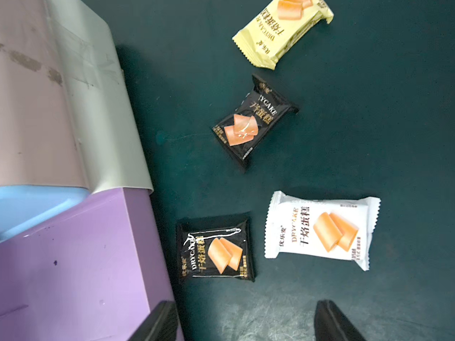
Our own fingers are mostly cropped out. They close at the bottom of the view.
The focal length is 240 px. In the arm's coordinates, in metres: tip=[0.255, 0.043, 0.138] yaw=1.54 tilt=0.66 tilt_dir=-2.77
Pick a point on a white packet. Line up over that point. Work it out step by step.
White packet: at (321, 228)
Spot straight below the gripper: (282, 265)
Offset right in the picture ≈ 0.034 m
Offset up in the picture ≈ 0.031 m
Picture right, in the arm's axes = (cos(yaw), sin(yaw)) = (cos(1.54), sin(1.54)) = (0.031, 1.000)
Picture up, in the arm's axes = (-sin(yaw), cos(yaw)) = (-1.000, 0.031)
Move = offset right × picture right + offset up × picture up = 0.034 × (0.031, 1.000) + 0.031 × (-1.000, 0.031) = (-0.030, 0.035) m
New position = tip + move = (0.255, 0.043) + (-0.030, 0.035) = (0.225, 0.078) m
Distance to move = √((-0.030)² + 0.035²) = 0.046 m
Lined up before moving (within 0.02 m)? 0.046 ≥ 0.02, so no
